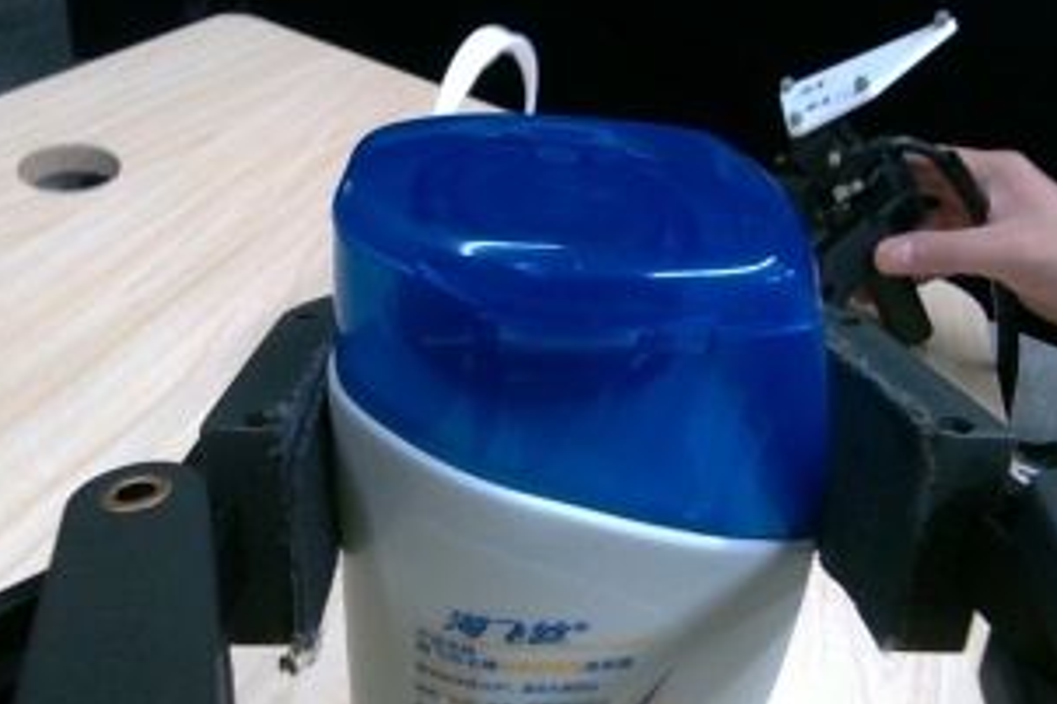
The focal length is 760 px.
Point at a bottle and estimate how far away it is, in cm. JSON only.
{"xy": [579, 415], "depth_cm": 6.9}
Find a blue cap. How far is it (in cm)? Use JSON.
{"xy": [579, 344], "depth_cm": 6.8}
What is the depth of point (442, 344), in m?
0.07
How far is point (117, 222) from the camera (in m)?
0.38
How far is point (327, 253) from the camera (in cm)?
39.6
